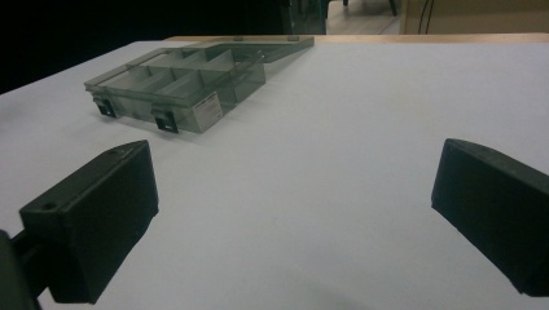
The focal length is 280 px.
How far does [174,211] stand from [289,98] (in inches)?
6.91

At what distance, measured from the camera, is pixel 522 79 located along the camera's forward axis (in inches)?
10.20

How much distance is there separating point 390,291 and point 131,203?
12.4cm

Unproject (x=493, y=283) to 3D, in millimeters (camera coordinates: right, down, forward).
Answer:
(102, 60, 129)

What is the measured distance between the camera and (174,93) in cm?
30.0

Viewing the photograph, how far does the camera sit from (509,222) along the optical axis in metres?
0.07

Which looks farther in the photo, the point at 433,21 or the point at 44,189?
the point at 433,21

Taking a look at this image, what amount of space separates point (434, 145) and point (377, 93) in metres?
0.10

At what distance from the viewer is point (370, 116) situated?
257 millimetres

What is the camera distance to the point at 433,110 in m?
0.25

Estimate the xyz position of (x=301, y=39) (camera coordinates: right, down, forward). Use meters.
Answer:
(0.044, -0.188, 0.458)

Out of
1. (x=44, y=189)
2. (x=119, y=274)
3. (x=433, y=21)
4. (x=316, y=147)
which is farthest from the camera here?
(x=433, y=21)

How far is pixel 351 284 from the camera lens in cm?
14.1

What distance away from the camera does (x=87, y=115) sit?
0.38 m

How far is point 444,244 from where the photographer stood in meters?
0.15

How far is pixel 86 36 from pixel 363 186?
892 millimetres

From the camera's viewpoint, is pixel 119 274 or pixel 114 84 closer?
pixel 119 274
